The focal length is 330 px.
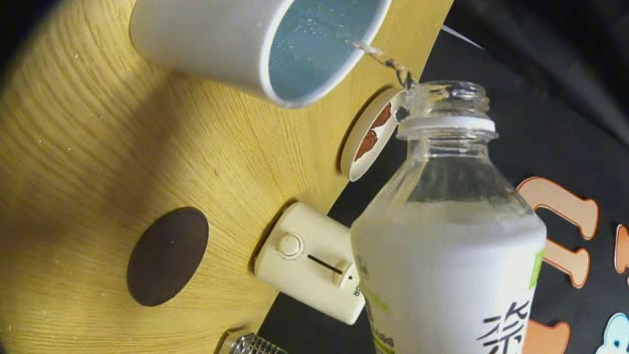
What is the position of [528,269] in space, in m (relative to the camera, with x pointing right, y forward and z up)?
(0.052, 0.066, -0.026)

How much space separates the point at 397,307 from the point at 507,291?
0.096 feet

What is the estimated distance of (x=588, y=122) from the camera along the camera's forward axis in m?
0.781

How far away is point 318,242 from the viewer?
41.3 centimetres

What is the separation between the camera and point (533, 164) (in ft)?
2.308

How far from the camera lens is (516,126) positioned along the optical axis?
0.752 meters

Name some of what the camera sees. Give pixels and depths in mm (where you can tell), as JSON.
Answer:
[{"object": "small cream box", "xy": [308, 259], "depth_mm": 407}, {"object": "cup", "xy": [266, 21]}, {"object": "wooden table", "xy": [90, 156]}, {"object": "round coaster", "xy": [370, 133]}]

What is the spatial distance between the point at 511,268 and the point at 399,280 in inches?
1.11

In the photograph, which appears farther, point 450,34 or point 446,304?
point 450,34

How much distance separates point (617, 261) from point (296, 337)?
87.1 cm

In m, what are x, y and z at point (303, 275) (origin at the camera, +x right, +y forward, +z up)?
(-0.019, 0.405, -0.139)

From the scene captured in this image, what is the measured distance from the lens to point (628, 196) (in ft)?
2.197

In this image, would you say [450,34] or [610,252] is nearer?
[610,252]

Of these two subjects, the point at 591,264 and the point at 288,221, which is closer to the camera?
the point at 288,221

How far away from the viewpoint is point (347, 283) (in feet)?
1.281

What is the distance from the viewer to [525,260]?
2.57 inches

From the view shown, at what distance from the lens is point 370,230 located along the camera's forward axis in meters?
0.082

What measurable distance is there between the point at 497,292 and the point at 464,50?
990 millimetres
